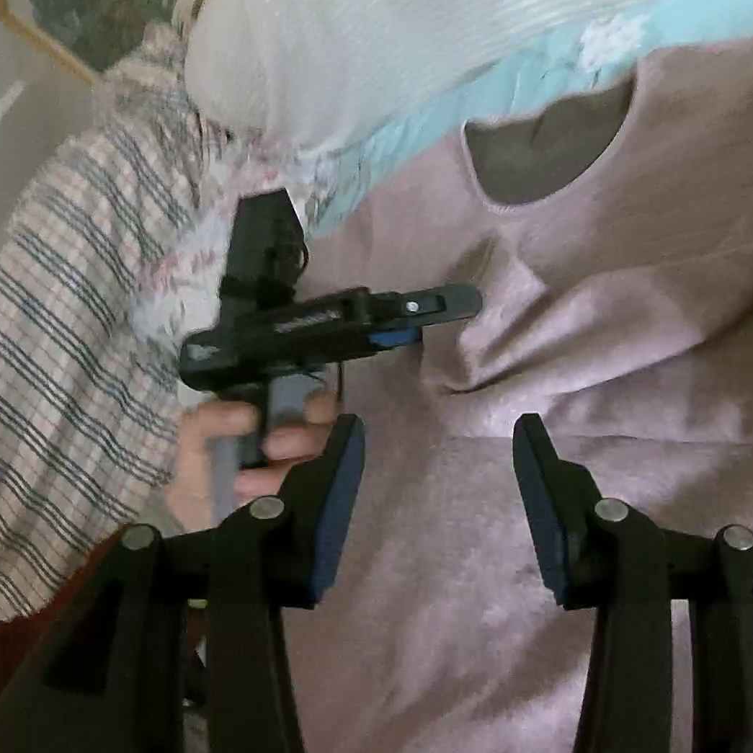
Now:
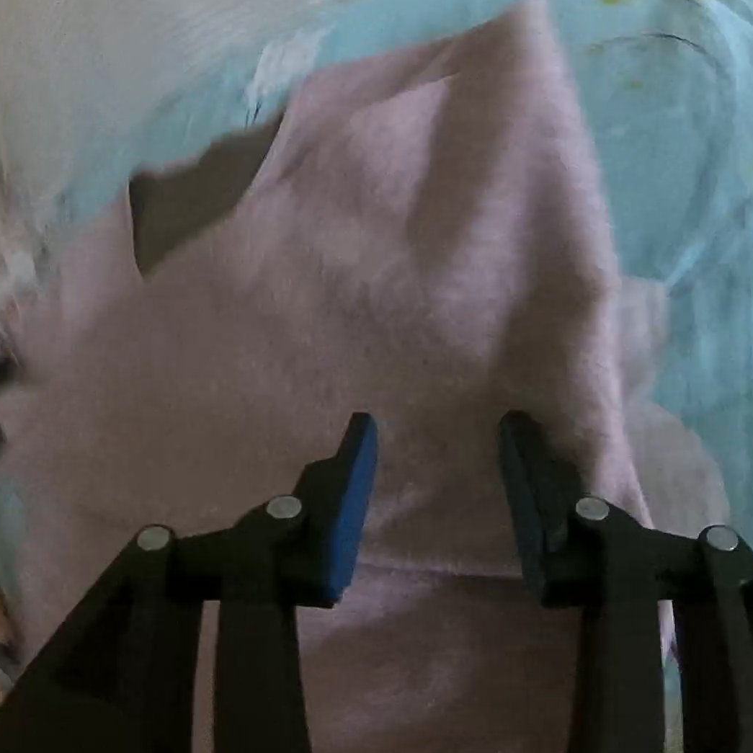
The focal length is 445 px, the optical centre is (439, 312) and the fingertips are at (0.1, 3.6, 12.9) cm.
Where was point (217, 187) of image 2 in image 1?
[568, 136]
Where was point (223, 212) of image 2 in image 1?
[594, 155]
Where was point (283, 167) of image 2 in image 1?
[649, 122]
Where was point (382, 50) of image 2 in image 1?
[705, 39]
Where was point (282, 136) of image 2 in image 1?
[638, 98]
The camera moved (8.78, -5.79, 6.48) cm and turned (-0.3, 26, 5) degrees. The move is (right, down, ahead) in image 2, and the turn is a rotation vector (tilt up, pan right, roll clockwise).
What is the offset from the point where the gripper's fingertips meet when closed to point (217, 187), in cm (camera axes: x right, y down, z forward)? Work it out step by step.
Match in image 1: (568, 136)
Lens distortion: too large to triangulate
Estimated depth ≈ 24.3 cm
Right of the camera ≈ -13.7 cm
Down from the camera ≈ -7.7 cm
Offset = (right, down, depth) - fingertips = (-13.7, -7.7, 24.3) - (0.1, 3.6, 12.9) = (-13.8, -11.3, 11.4) cm
Between the fingers? no
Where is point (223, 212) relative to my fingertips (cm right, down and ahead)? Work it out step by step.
Match in image 1: (594, 155)
Lens distortion: too large to triangulate
Estimated depth ≈ 23.1 cm
Right of the camera ≈ -12.5 cm
Down from the camera ≈ -5.7 cm
Offset = (right, down, depth) - fingertips = (-12.5, -5.7, 23.1) - (0.1, 3.6, 12.9) = (-12.6, -9.3, 10.2) cm
Between the fingers? no
